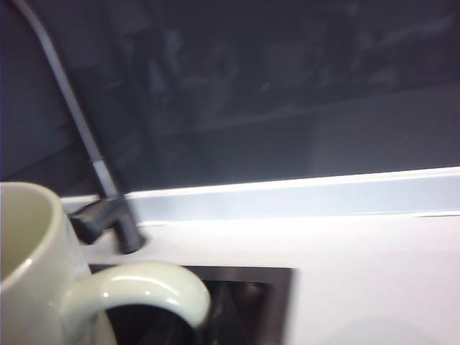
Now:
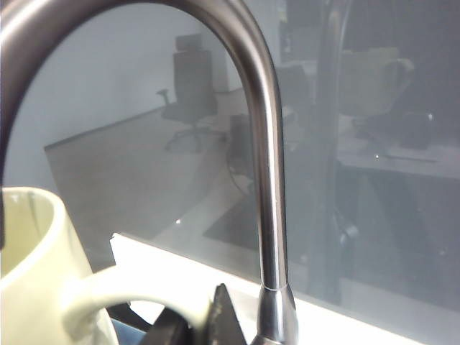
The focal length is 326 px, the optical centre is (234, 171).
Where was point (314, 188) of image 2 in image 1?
[117, 101]
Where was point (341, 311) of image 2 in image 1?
[164, 188]
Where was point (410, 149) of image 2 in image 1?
[152, 56]
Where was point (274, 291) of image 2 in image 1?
[91, 162]
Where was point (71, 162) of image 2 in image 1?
out of view
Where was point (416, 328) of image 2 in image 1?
[203, 178]
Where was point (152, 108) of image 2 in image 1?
out of view
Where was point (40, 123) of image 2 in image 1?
out of view
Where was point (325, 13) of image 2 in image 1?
out of view
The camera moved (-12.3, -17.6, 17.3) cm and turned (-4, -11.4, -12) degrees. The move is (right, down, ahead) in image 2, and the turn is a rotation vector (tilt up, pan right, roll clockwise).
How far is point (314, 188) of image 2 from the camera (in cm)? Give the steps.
Match in image 1: (117, 101)
Lens distortion: small
Corrected for the turn = (117, 101) rotated by (4, 11.4, 12) degrees = (203, 65)
Parallax in y = 65 − 188 = -123 px
Pixels from centre = 65 − 171 = -106 px
Depth = (focal length × move down − pixels from centre × move ahead) / parallax = (326 × (-17.6) − (-106) × 17.3) / (-123) = (-5737.6 − (-1833.8)) / (-123) = -3903.8 / (-123) = 31.7 cm
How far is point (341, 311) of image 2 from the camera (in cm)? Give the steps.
Match in image 1: (164, 188)
Lens distortion: small
Corrected for the turn = (164, 188) rotated by (4, 11.4, 12) degrees = (230, 157)
Parallax in y = 157 − 311 = -154 px
Pixels from centre = 157 − 171 = -14 px
Depth = (focal length × move down − pixels from centre × move ahead) / parallax = (326 × (-17.6) − (-14) × 17.3) / (-154) = (-5737.6 − (-242.2)) / (-154) = -5495.4 / (-154) = 35.7 cm
